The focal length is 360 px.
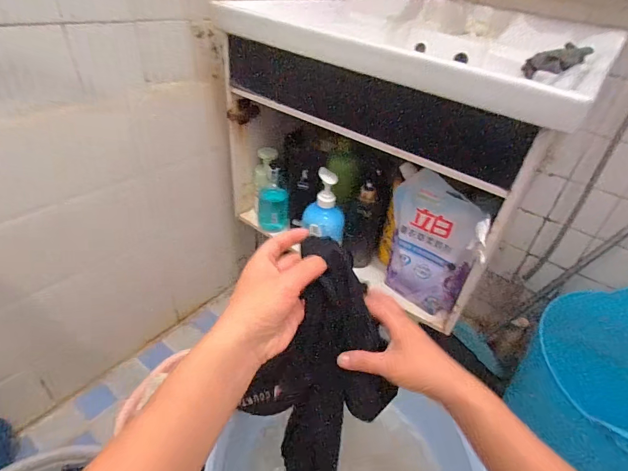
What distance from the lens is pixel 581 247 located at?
2.816 ft

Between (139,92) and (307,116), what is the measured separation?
1.035ft

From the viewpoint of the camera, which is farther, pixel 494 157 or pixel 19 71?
pixel 19 71

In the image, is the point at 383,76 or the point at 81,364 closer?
the point at 383,76

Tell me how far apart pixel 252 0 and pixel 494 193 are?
638mm

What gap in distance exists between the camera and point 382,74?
0.52 m

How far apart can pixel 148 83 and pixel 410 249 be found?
1.892ft

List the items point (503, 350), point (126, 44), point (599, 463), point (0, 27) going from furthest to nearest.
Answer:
point (503, 350), point (599, 463), point (126, 44), point (0, 27)

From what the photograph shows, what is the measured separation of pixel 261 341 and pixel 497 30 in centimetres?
80.9

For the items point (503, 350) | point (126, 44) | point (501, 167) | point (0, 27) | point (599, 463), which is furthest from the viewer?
point (503, 350)

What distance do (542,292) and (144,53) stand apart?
1.06 metres

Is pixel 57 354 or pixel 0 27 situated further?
pixel 57 354

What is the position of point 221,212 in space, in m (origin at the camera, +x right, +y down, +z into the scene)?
(-0.242, -0.060, 0.970)

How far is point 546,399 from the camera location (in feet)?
2.67

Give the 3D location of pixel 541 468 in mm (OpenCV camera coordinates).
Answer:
(182, 186, 268)

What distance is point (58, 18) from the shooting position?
0.55 metres

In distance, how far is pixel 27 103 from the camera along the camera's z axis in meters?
0.57

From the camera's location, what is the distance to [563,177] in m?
0.80

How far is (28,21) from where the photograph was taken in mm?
526

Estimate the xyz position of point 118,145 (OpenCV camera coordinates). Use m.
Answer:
(-0.368, -0.170, 0.713)

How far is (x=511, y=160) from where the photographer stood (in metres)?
0.45

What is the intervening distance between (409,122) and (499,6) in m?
0.46

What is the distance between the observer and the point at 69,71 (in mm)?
591
